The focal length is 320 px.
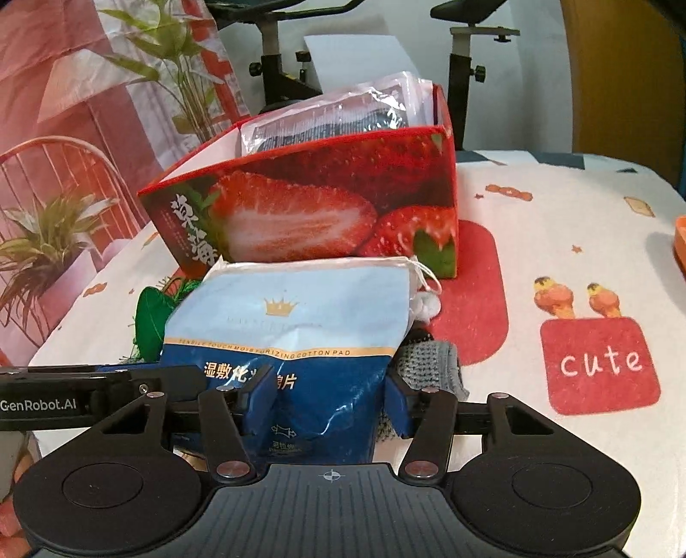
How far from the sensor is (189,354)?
0.554 feet

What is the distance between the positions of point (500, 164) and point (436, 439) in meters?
0.45

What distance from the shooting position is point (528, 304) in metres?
0.21

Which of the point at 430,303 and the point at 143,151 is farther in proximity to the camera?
the point at 143,151

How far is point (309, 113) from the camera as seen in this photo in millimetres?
366

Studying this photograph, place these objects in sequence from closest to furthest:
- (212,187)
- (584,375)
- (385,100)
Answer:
(584,375), (212,187), (385,100)

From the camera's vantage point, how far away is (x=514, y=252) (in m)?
0.25

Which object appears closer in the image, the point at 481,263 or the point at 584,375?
the point at 584,375

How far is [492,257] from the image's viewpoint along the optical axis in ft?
0.84

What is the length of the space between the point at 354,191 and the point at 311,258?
8.1 centimetres

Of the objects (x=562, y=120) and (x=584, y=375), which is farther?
(x=562, y=120)

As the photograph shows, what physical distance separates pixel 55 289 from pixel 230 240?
1.320ft

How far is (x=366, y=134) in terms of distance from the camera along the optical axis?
186 millimetres

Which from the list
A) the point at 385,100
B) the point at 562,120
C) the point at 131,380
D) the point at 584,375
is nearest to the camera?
the point at 131,380

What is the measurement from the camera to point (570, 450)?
0.168ft

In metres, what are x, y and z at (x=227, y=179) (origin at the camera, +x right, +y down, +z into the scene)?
(-0.083, -0.100, 0.242)

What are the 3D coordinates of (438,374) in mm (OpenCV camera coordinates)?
(59, 39, 160)

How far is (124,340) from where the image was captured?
324 mm

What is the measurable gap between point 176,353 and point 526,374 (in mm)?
220

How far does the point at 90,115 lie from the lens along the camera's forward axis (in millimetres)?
408

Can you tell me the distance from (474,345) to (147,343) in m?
0.27

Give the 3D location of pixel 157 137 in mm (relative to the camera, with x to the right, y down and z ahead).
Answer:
(-385, -367, 579)

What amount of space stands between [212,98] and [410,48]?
2.325ft
